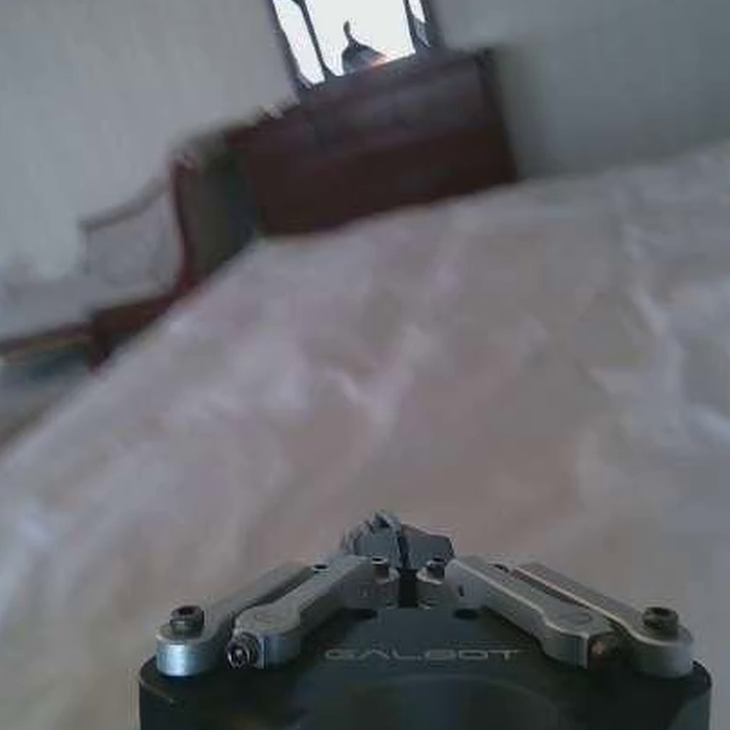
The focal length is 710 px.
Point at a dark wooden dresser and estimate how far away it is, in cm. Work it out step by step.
Position in the image: (391, 136)
Endpoints: (242, 175), (500, 111)
Size in pixels = √((500 - 242)² + (175 - 111)²) = 266 px
Physical size ≈ 113.3 cm
Distance from the camera = focal length · physical size / size in pixels = 710 · 113.3 / 266 = 302.4 cm
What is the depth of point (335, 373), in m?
0.832
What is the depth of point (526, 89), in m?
3.170
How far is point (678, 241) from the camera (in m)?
0.943
